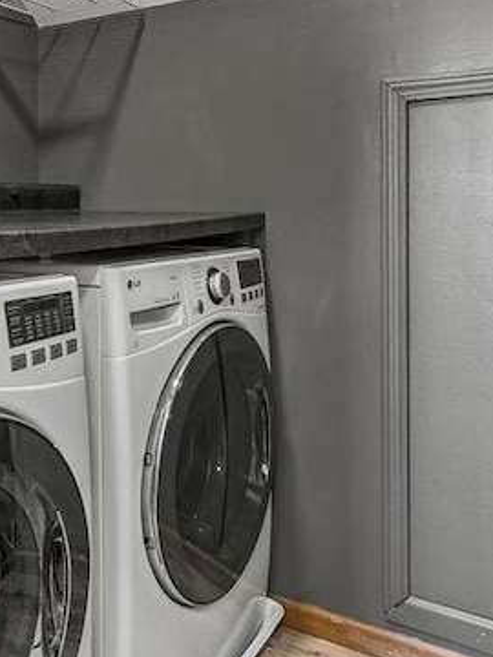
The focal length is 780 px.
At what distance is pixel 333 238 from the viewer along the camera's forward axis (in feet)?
6.57

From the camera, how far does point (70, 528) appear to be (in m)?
1.09

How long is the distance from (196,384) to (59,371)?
1.57 ft

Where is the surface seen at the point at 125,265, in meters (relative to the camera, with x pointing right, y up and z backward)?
(-0.21, 0.11, -1.33)

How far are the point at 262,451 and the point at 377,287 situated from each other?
490mm

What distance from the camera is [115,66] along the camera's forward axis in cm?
224

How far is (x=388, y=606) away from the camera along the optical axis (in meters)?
2.02

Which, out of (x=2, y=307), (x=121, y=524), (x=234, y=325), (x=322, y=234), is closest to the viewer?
(x=2, y=307)

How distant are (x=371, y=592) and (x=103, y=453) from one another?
3.36ft

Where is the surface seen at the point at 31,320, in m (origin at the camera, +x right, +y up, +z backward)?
(-0.30, 0.01, -1.03)

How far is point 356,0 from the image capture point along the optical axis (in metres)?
1.92

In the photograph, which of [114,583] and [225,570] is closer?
[114,583]

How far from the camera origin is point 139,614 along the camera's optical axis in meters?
1.36

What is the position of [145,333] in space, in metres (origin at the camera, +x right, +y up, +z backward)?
(-0.18, -0.01, -1.36)

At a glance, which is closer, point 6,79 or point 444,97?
point 444,97

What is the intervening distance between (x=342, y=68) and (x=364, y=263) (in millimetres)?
482

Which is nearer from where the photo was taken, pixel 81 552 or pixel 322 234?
pixel 81 552

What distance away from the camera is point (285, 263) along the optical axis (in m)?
2.07

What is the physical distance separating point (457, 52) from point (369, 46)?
0.20 metres

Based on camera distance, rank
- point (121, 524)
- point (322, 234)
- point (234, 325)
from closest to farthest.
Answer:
point (121, 524), point (234, 325), point (322, 234)

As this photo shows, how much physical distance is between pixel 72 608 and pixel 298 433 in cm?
106

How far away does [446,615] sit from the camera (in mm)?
1977

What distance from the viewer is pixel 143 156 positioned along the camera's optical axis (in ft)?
7.27
